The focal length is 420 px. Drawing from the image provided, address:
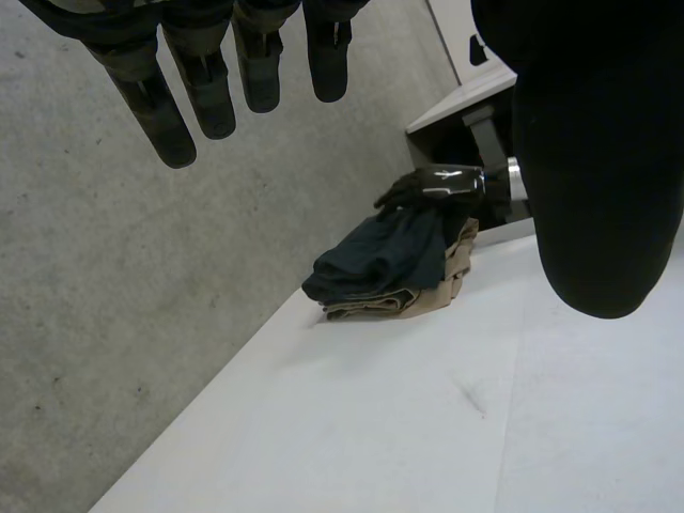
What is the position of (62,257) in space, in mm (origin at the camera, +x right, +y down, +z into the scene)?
(-411, -5, 610)

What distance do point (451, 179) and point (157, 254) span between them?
0.509 metres

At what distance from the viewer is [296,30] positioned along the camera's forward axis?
1252 mm

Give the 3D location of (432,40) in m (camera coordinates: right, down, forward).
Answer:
(0.504, -1.246, 2.358)

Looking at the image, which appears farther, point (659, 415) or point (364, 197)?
point (364, 197)

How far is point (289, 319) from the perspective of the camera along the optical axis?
0.838 metres

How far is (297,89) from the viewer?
1.186 meters

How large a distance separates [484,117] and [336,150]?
727 millimetres

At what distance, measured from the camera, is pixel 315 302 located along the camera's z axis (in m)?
0.845

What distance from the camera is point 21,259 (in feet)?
1.868

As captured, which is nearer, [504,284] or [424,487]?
[424,487]

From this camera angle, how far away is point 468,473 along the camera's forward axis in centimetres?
33.1

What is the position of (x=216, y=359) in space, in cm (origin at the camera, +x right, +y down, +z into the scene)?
(-23.5, 18.5, 77.8)

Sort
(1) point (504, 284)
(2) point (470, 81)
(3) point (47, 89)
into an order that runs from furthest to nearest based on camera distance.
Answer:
(2) point (470, 81) → (3) point (47, 89) → (1) point (504, 284)

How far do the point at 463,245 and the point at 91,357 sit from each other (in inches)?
22.80

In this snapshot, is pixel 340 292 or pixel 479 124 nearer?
pixel 340 292

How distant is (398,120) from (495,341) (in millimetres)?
1408

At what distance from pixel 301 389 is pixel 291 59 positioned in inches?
38.59

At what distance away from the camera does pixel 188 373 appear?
72.6 centimetres

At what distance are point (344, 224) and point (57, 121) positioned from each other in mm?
737

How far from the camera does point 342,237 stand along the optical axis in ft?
3.923

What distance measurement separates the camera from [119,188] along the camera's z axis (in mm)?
703

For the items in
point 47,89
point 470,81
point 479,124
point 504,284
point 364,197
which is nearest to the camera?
point 504,284
